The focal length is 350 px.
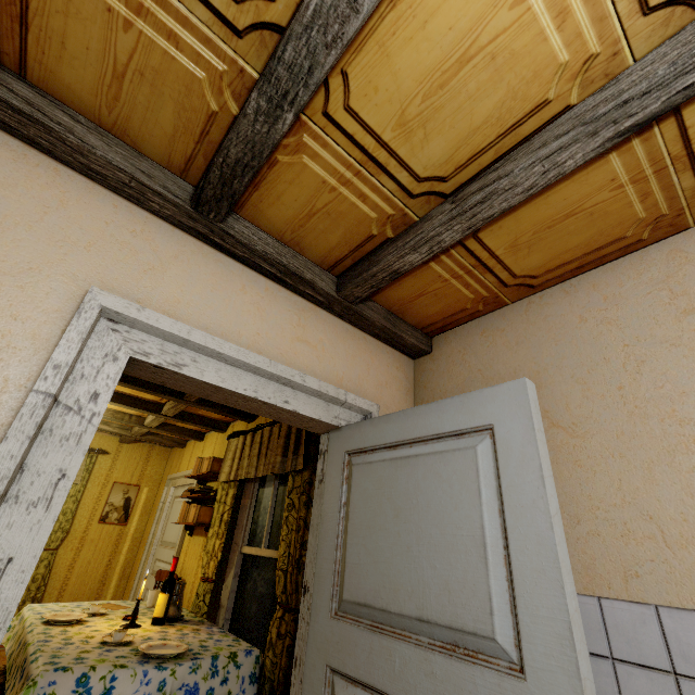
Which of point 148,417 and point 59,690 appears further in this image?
point 148,417

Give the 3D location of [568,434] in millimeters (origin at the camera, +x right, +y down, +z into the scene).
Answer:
(1035, 409, 1627)

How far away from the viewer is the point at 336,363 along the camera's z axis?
6.76ft

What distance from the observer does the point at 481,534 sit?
44.8 inches

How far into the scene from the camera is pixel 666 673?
114 cm

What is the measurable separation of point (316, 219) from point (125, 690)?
268cm

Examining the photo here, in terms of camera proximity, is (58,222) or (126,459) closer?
(58,222)

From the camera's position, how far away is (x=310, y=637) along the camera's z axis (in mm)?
1515

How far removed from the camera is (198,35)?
111cm

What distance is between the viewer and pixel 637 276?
166 centimetres

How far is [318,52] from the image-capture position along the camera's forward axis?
3.38 feet

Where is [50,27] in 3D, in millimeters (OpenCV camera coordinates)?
(-961, -1034, 1124)

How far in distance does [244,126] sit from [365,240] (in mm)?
758

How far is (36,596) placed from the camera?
4.86 m

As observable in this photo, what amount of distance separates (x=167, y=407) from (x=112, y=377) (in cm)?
328

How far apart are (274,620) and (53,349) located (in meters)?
2.34

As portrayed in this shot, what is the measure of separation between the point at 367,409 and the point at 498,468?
94 cm

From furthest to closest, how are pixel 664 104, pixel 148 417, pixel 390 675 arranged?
pixel 148 417
pixel 390 675
pixel 664 104

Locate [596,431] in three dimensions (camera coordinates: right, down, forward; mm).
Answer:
(1109, 375, 1547)

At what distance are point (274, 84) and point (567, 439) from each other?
186 cm

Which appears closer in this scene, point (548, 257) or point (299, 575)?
point (548, 257)

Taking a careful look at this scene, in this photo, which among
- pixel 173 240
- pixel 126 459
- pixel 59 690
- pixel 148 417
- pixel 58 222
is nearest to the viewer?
pixel 58 222

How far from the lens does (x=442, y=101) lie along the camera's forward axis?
3.98 ft
